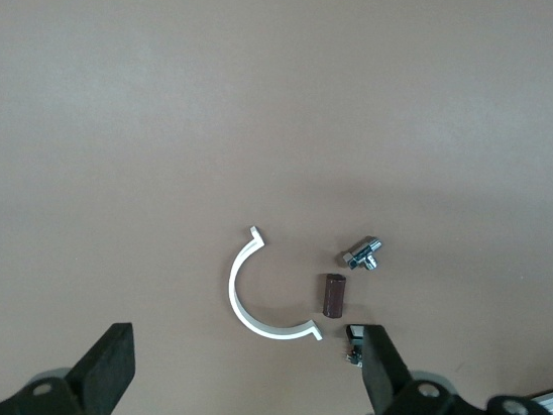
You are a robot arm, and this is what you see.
**Question:** If you stretched a string from the spot at pixel (487,18) straight to the spot at pixel (340,78), how long would it be?
**Answer:** 0.226 m.

**Question:** what depth is the spot at pixel (1,107) at
**Answer:** 0.531 m.

**Question:** How far away does the spot at pixel (487,18) sit from the point where this was shot?
**Answer:** 0.548 m.

